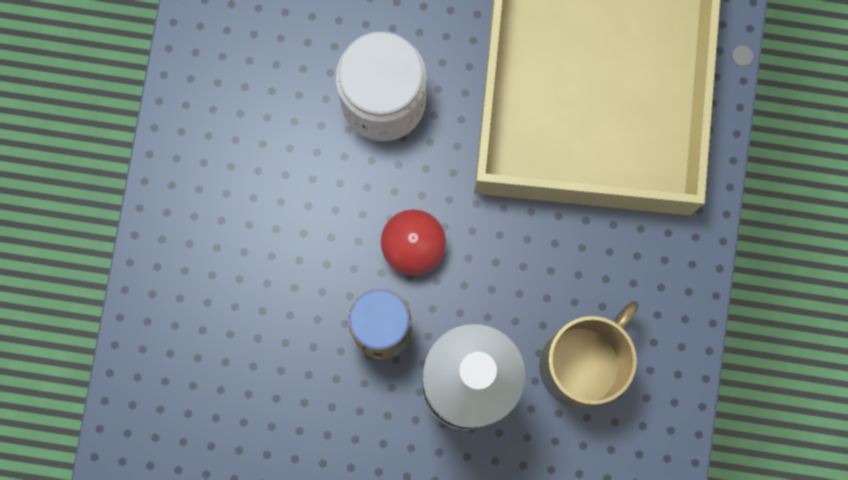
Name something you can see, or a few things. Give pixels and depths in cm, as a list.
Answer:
- coin [742,55]: 156.5 cm
- bottle [472,377]: 120.8 cm

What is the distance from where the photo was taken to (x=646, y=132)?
155.2cm

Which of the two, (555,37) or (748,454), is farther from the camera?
(748,454)

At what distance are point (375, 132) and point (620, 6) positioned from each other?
0.30 meters

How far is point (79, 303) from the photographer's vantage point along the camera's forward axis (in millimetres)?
2452

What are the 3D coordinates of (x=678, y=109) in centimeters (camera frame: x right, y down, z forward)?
(26.6, -13.6, 155.5)

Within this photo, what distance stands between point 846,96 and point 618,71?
3.530 feet

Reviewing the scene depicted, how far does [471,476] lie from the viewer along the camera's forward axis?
1505 millimetres

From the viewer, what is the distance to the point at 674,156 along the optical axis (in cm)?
154.8

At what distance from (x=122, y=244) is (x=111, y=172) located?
0.98 meters

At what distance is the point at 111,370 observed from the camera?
1.52m

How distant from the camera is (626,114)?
1.55 m

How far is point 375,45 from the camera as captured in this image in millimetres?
1443

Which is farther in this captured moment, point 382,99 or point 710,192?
point 710,192

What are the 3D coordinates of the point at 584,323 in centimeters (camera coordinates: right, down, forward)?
(15.7, 8.2, 145.6)

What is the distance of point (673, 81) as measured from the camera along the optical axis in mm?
1559

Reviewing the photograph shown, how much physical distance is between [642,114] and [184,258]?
1.634 feet

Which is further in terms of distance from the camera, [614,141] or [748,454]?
[748,454]
